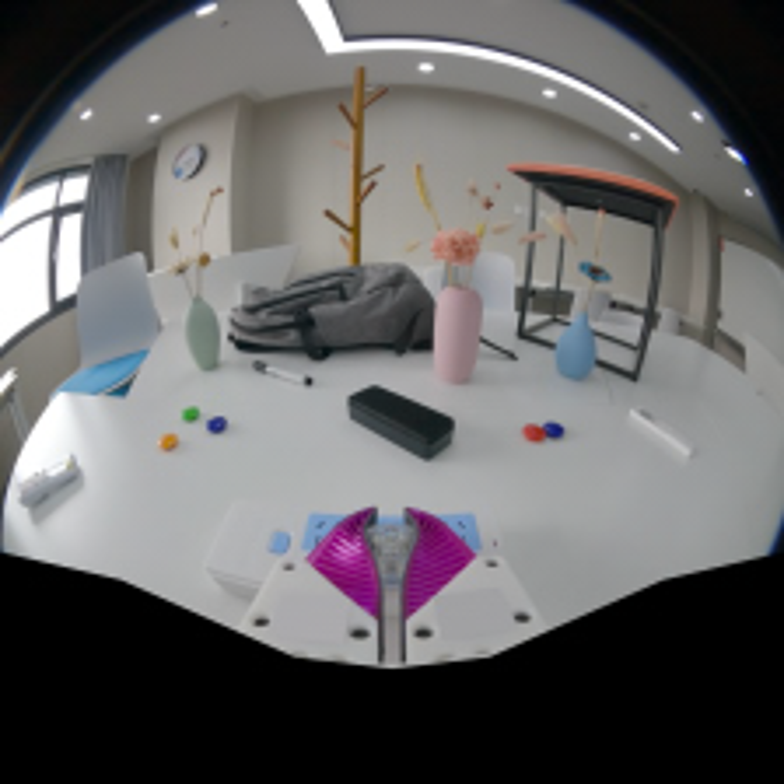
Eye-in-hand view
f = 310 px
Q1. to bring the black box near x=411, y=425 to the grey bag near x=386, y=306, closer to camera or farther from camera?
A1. farther

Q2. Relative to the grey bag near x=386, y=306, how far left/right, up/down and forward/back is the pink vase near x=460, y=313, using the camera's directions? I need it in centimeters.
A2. right 11.5 cm / down 4.8 cm / back 13.8 cm

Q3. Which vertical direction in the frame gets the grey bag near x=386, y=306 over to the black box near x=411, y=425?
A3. down

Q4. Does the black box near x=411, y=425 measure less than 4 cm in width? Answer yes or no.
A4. no

